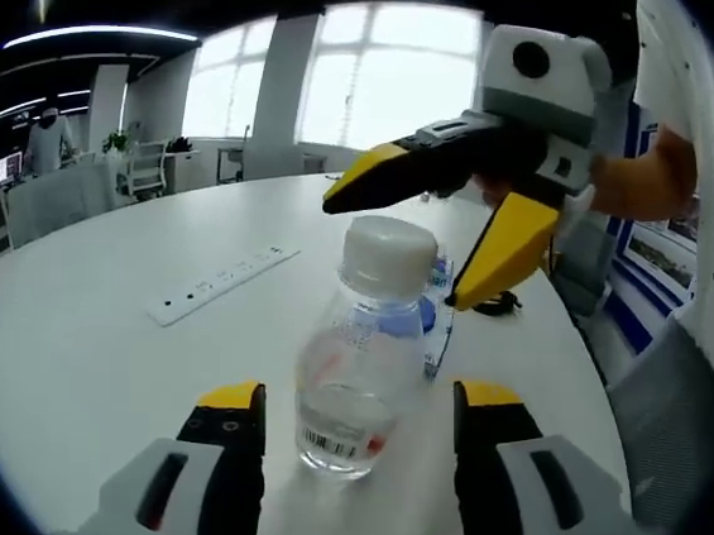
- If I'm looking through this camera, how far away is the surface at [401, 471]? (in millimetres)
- roughly 156 millimetres
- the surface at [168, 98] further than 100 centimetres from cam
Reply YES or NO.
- YES
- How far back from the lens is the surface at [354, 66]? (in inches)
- roughly 84.2 inches
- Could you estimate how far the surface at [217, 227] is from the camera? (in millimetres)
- roughly 525 millimetres
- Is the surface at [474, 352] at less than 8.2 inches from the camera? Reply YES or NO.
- NO
